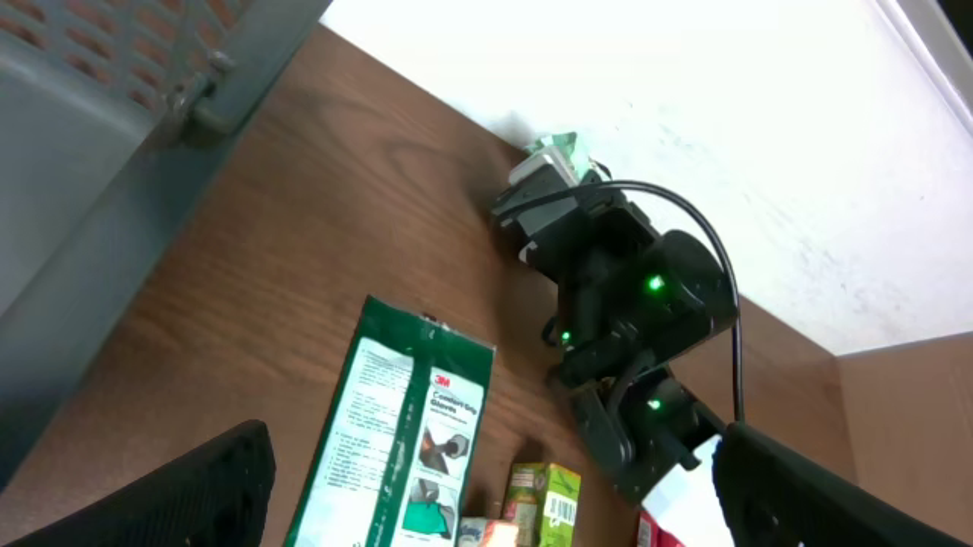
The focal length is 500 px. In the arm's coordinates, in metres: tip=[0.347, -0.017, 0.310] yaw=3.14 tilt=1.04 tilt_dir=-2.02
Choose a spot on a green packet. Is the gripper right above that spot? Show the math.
Green packet: at (389, 468)
Spot straight below the gripper: (206, 481)
Error right in the image ≈ 0.125 m
Error up in the image ≈ 0.013 m
Image right, in the arm's axes = (cos(yaw), sin(yaw)) = (cos(3.14), sin(3.14)) = (-1.000, 0.002)
Image up, in the arm's axes = (-sin(yaw), cos(yaw)) = (-0.002, -1.000)
Move = error right × image right + error up × image up = 0.125 × (-1.000, 0.002) + 0.013 × (-0.002, -1.000) = (-0.125, -0.013) m
Goal = tip + move = (0.347, -0.017) + (-0.125, -0.013) = (0.222, -0.030) m
Distance to move = √((-0.125)² + (-0.013)²) = 0.126 m
Lined up (within 0.02 m)? 0.126 ≥ 0.02, so no
